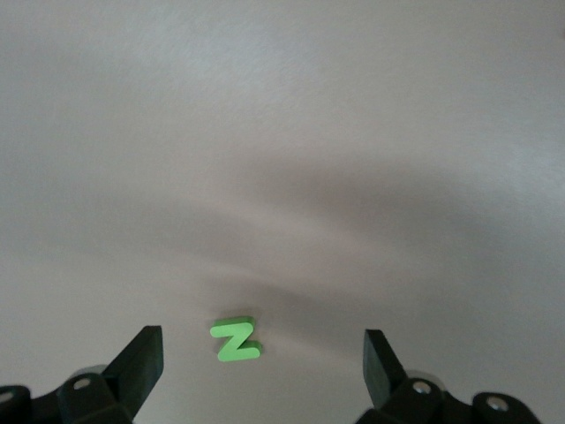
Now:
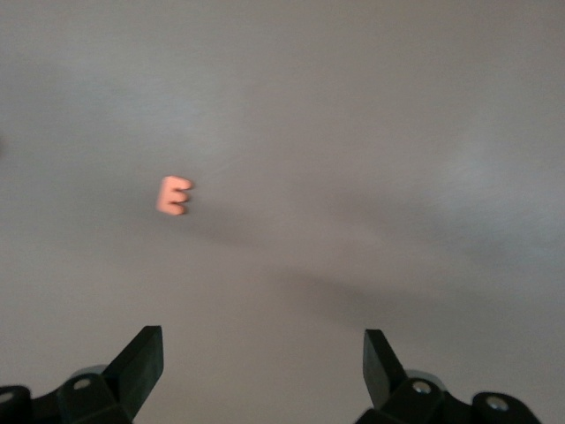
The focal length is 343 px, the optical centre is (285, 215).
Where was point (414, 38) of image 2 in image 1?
out of view
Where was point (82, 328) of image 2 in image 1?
[402, 239]
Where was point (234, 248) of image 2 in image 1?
out of view
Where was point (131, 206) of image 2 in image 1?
[523, 38]
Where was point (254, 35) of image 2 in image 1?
out of view
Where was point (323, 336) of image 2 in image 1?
out of view
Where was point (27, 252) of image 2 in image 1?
[333, 122]
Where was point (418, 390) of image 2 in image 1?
on the gripper
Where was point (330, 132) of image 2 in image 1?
out of view
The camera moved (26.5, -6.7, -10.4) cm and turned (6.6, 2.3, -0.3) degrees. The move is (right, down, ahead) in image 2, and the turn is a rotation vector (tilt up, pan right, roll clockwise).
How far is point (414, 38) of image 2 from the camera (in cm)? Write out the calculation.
In image 1: out of view, so can't triangulate
Estimated depth ≈ 27.7 cm
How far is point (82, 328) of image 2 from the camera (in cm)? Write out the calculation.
In image 1: (402, 239)
Lens distortion: small
With the camera's turn undone = (402, 239) rotated by (-6.6, -2.3, 0.3) degrees = (388, 279)
Parallax in x = 388 − 82 = 306 px
Pixels from centre = 388 − 285 = 103 px
Depth = (focal length × move right − pixels from centre × move ahead) / parallax = (343 × 26.5 − 103 × (-10.4)) / 306 = (9089.5 − (-1071.2)) / 306 = 10160.7 / 306 = 33.2 cm
